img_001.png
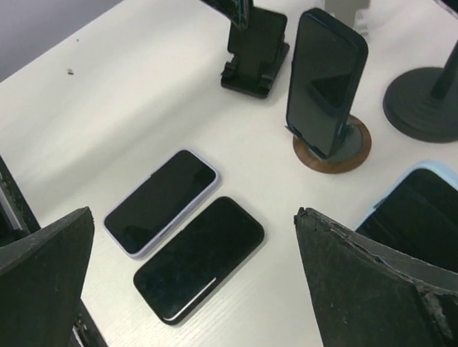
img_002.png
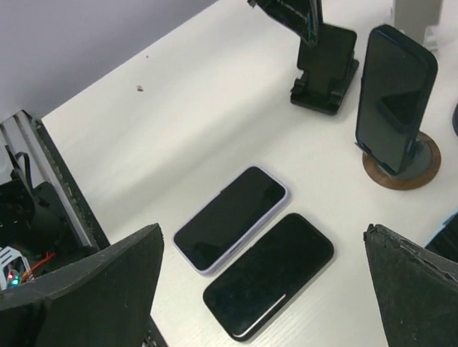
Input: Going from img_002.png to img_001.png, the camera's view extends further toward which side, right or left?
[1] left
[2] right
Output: 2
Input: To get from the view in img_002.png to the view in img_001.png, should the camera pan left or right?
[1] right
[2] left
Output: 1
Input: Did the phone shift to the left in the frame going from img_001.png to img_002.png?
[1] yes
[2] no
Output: 2
